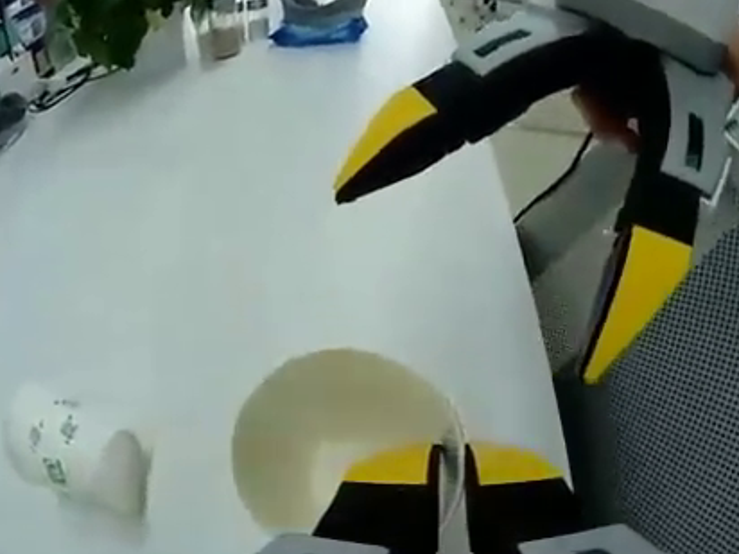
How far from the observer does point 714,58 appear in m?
0.079

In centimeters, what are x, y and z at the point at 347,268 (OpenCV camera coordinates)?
(-1.7, -0.7, 28.9)

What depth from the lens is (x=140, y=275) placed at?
0.945 ft

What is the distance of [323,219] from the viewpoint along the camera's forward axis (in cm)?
32.0

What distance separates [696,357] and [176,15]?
0.852m

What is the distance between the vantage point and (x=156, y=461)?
0.199m

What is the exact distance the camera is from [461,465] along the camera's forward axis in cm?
10.1

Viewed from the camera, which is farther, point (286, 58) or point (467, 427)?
point (286, 58)

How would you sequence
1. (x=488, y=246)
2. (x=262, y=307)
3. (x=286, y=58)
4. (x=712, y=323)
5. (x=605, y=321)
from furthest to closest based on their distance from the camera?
(x=286, y=58)
(x=488, y=246)
(x=262, y=307)
(x=712, y=323)
(x=605, y=321)

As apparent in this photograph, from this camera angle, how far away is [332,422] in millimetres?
133

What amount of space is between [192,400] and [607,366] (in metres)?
0.238

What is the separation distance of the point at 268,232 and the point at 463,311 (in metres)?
0.172

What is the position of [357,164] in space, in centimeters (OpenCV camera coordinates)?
(-0.5, -4.1, 13.7)

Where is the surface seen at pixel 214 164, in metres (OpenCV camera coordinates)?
(-0.173, -0.118, 0.376)

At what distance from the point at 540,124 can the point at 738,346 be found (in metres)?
2.244

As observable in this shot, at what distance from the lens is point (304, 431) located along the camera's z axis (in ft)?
0.426

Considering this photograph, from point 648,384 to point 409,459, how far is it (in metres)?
0.210

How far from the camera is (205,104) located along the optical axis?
465mm

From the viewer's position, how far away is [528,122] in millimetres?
1998

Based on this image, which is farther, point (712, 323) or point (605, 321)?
point (712, 323)

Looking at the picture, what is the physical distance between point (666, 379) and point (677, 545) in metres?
0.122

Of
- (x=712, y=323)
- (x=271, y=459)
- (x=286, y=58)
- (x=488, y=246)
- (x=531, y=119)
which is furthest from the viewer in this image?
(x=531, y=119)

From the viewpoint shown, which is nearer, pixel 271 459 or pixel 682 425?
pixel 271 459
